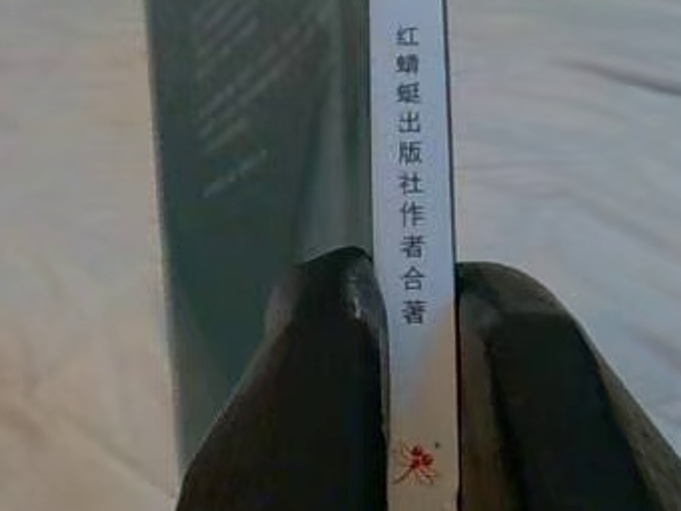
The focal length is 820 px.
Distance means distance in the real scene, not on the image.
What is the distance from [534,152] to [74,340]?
254mm

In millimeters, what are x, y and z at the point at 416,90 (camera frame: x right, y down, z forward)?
(8, -18, 90)

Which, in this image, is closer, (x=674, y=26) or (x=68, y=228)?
(x=68, y=228)

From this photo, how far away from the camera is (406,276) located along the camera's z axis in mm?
89

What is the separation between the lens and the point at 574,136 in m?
0.453

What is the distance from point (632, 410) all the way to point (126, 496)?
0.267 meters

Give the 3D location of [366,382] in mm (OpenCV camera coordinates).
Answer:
(2, 11, 71)

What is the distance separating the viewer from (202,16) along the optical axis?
17.9 centimetres

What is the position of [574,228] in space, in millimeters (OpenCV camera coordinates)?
(113, -13, 394)

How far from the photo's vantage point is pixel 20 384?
1.083 ft

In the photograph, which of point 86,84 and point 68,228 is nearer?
point 68,228

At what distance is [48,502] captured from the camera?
302 mm

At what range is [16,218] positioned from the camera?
407 millimetres

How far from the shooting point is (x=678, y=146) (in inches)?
17.53

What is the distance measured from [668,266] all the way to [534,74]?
180 millimetres

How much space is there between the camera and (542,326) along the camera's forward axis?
7.8cm

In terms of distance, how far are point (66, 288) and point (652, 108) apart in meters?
0.339

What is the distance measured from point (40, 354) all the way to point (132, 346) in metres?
0.037

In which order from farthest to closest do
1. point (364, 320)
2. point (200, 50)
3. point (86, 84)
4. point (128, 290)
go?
point (86, 84) > point (128, 290) > point (200, 50) > point (364, 320)

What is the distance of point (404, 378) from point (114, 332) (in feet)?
0.922

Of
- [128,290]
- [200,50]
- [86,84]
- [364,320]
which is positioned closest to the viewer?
[364,320]

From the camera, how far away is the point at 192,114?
7.53 inches

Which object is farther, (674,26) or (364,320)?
(674,26)
